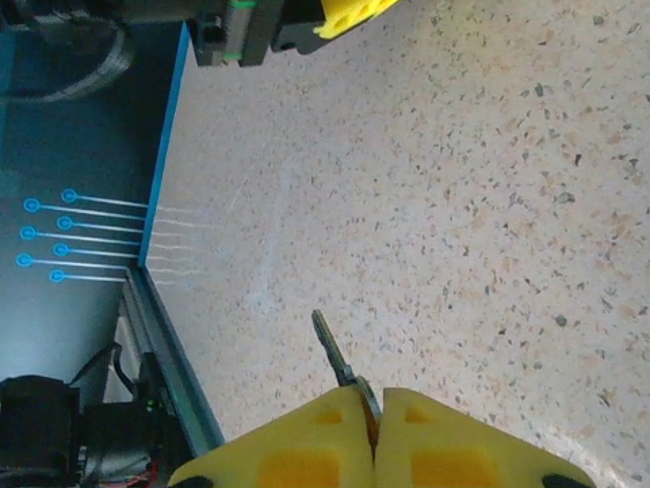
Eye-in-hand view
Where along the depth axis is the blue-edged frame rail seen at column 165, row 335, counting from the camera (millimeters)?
548 millimeters
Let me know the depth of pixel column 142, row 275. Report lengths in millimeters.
734 millimeters
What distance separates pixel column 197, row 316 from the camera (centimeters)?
46.1 centimeters
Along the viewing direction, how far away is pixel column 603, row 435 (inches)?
5.4 inches
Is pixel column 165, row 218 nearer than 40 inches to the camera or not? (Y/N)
Y
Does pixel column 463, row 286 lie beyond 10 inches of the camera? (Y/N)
N
